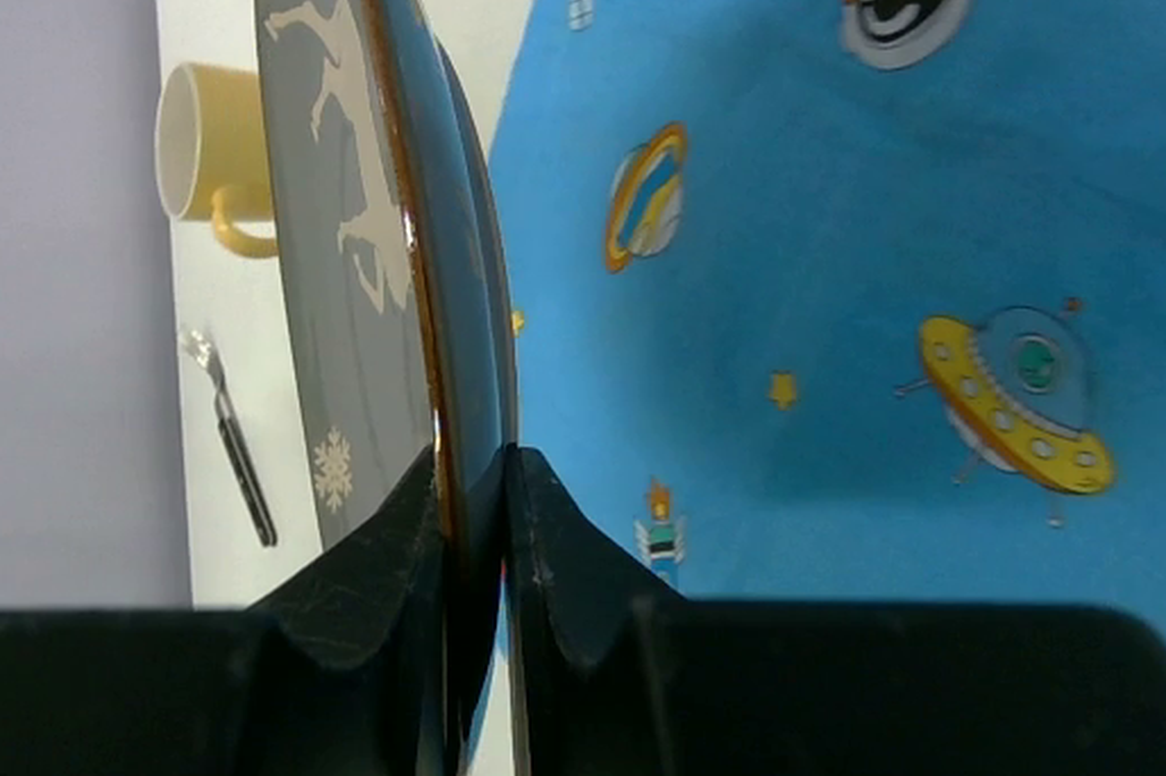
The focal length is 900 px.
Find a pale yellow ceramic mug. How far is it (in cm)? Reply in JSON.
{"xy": [212, 173], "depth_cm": 43.4}
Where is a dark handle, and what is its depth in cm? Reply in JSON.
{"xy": [227, 427], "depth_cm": 68.7}
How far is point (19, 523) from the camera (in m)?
0.773
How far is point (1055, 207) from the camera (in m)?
0.207
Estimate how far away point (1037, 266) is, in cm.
21.2
